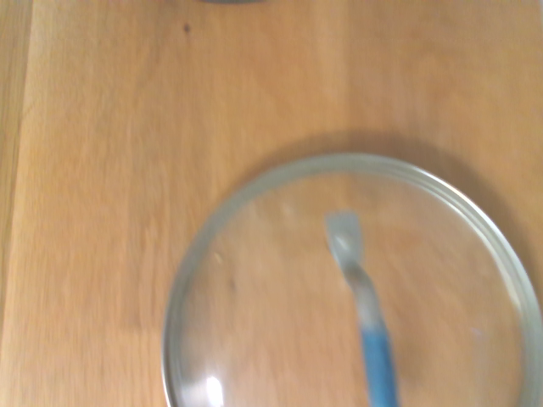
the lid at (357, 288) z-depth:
0.224 meters
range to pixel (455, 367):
0.220 meters
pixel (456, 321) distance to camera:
0.222 meters
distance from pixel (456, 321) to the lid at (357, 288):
0.044 meters
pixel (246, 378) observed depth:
0.218 meters
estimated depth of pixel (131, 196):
0.230 meters
